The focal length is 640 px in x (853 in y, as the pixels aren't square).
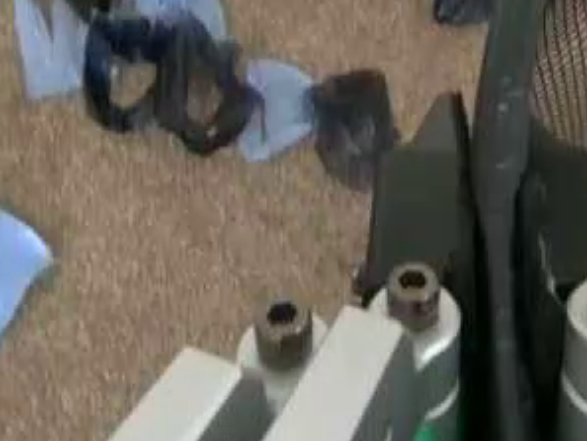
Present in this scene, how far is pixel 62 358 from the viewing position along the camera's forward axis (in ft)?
1.04

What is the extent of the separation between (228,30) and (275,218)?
87 mm

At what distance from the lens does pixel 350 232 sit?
363 millimetres

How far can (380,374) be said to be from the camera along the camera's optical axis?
77mm

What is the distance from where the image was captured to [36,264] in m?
0.32

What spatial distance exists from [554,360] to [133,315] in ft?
0.86

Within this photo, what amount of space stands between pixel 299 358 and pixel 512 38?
0.06 m

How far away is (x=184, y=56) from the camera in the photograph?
14.03 inches

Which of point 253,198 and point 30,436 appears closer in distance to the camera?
point 30,436

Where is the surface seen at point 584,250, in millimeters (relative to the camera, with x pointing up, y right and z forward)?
(-4, 44, 92)

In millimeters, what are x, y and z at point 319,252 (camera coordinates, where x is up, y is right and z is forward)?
(-13, 16, 356)

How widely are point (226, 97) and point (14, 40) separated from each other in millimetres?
104

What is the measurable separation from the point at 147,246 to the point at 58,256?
3.9cm

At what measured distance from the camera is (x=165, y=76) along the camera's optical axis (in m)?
0.35

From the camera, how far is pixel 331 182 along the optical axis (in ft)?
1.20

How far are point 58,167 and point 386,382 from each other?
0.29 m

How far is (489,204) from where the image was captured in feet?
0.35

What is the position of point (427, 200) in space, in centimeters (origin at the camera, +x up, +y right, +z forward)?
(0.2, 2.3, 10.7)

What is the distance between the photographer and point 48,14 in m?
0.35
